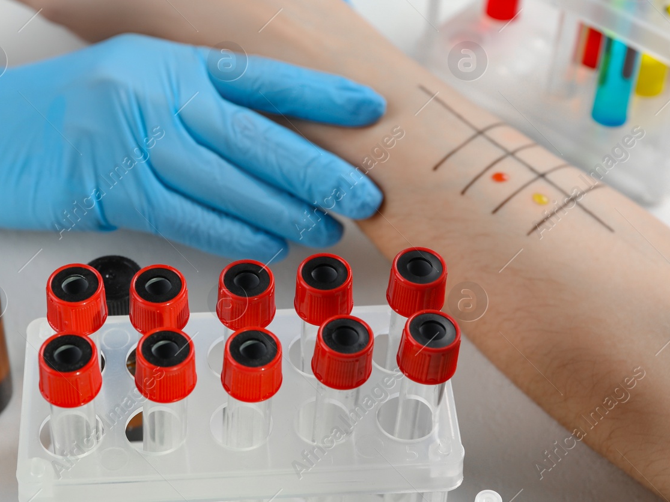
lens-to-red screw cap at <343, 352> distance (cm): 37
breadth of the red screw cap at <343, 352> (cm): 2
